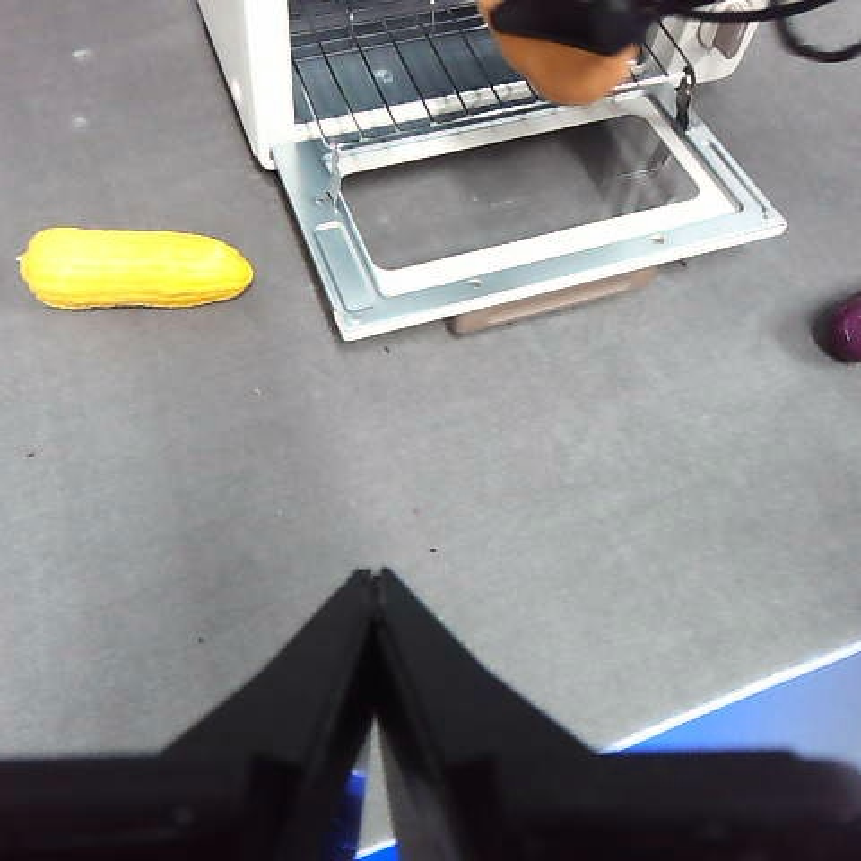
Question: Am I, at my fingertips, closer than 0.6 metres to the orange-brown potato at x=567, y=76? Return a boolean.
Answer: True

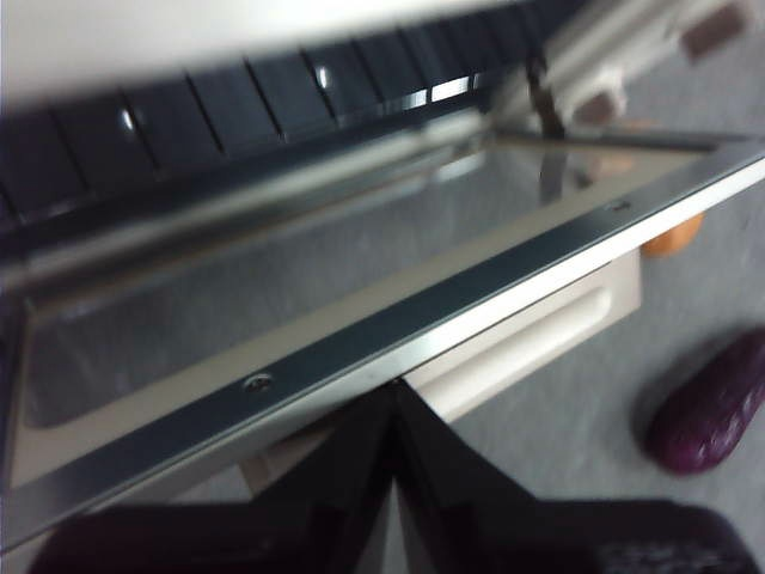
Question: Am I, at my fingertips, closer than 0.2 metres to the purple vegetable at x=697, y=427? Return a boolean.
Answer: False

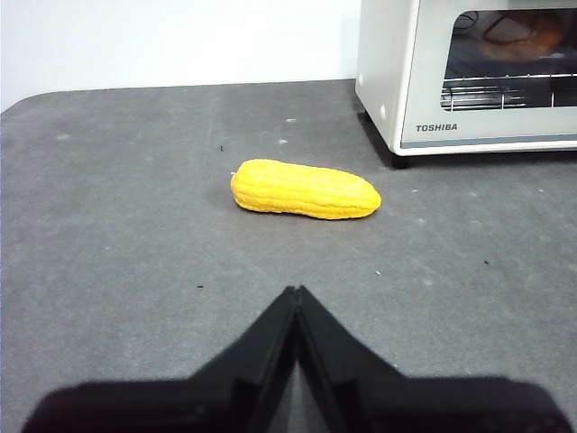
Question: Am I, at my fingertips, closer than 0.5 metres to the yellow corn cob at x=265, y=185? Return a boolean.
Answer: True

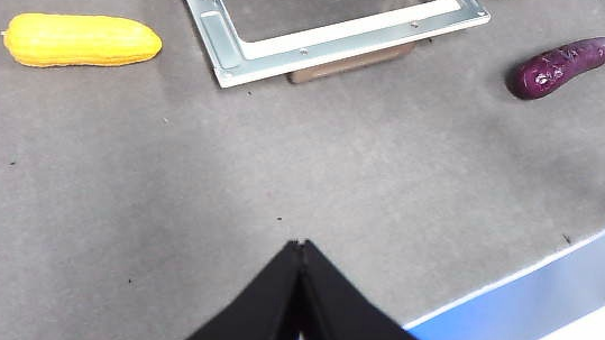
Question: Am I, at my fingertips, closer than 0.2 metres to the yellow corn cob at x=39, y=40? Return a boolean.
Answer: False

